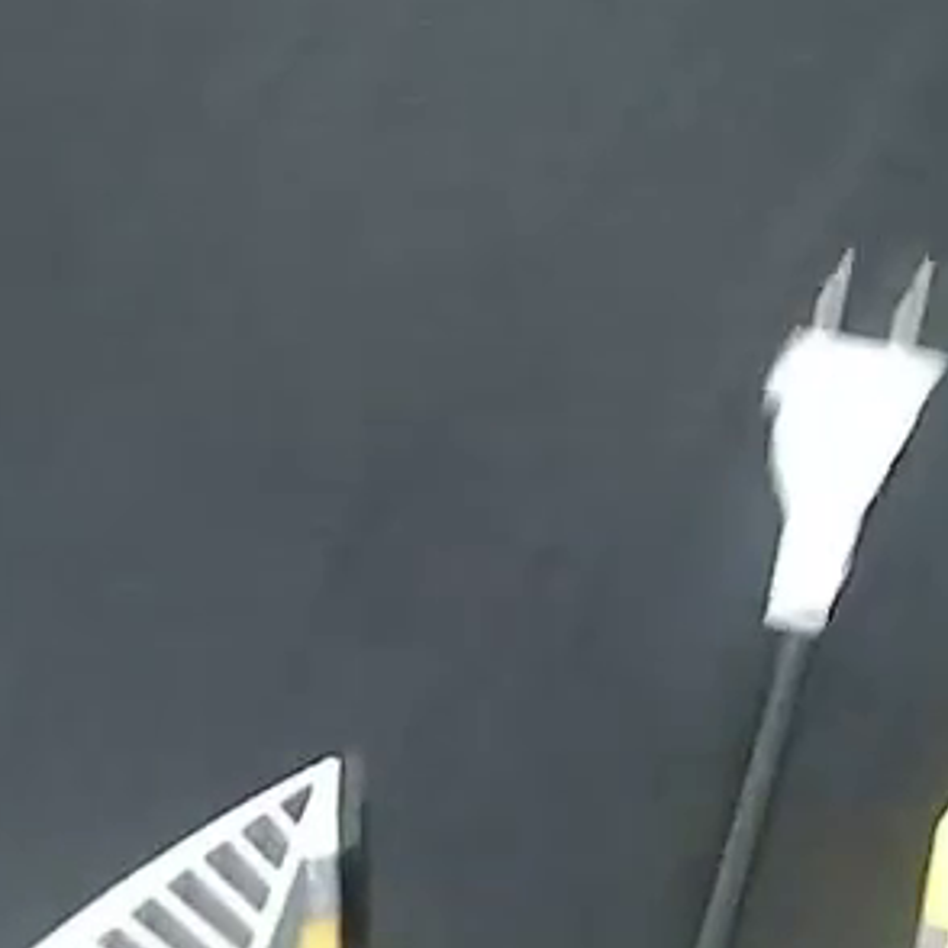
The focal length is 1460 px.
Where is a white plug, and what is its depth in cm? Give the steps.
Position in the image: (846, 395)
Opposite edges: (769, 405), (892, 463)
Span in the image = √((892 − 769)² + (463 − 405)²) = 136 px
Physical span ≈ 2.1 cm
Distance = focal length × physical span / span in the image = 1460 × 2.1 / 136 = 22.5 cm
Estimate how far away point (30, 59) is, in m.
0.250
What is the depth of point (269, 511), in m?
0.240
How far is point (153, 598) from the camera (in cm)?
24.0
